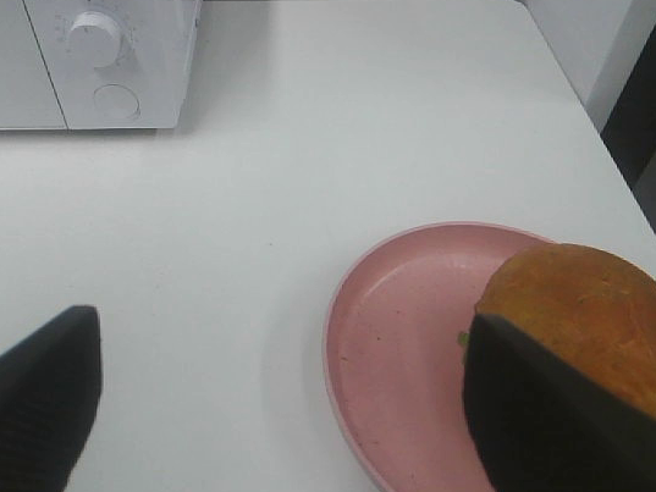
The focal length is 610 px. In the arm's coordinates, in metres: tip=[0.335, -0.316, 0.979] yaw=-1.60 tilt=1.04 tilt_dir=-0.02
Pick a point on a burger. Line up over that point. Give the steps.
Burger: at (589, 314)
Going straight down, the gripper lands: below the image
Gap right in the image ≈ 0.141 m
Gap up in the image ≈ 0.082 m
Image right, in the arm's axes = (cos(yaw), sin(yaw)) = (cos(-1.60), sin(-1.60)) = (-0.029, -1.000)
Image up, in the arm's axes = (-sin(yaw), cos(yaw)) = (1.000, -0.029)
Move = gap right × image right + gap up × image up = 0.141 × (-0.029, -1.000) + 0.082 × (1.000, -0.029) = (0.078, -0.143) m
Target = tip + move = (0.335, -0.316) + (0.078, -0.143) = (0.413, -0.459) m
Distance to move = √(0.078² + (-0.143)²) = 0.163 m
Lined up before moving (within 0.02 m)? 0.163 ≥ 0.02, so no
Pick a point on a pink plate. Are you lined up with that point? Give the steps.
Pink plate: at (400, 350)
Going straight down, the gripper lands: below the image
Gap right in the image ≈ 0.075 m
Gap up in the image ≈ 0.113 m
Image right, in the arm's axes = (cos(yaw), sin(yaw)) = (cos(-1.60), sin(-1.60)) = (-0.029, -1.000)
Image up, in the arm's axes = (-sin(yaw), cos(yaw)) = (1.000, -0.029)
Move = gap right × image right + gap up × image up = 0.075 × (-0.029, -1.000) + 0.113 × (1.000, -0.029) = (0.111, -0.078) m
Target = tip + move = (0.335, -0.316) + (0.111, -0.078) = (0.446, -0.394) m
Distance to move = √(0.111² + (-0.078)²) = 0.136 m
Lined up (within 0.02 m)? 0.136 ≥ 0.02, so no
